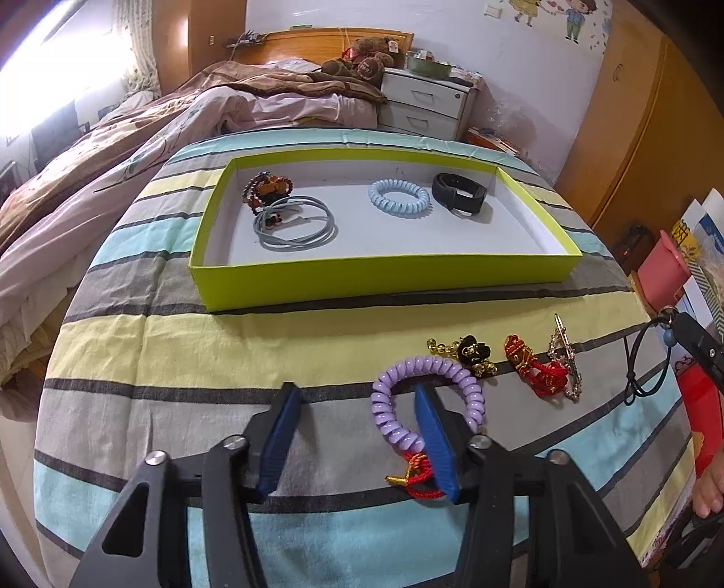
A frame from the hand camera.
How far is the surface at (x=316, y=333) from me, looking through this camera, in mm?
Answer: 145mm from the camera.
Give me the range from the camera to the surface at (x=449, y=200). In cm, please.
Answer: Roughly 22.3cm from the viewpoint.
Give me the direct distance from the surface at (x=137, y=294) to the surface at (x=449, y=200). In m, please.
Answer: approx 0.255m
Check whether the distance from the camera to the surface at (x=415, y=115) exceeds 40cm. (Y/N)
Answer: Y
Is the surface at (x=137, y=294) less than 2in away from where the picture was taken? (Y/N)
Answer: N
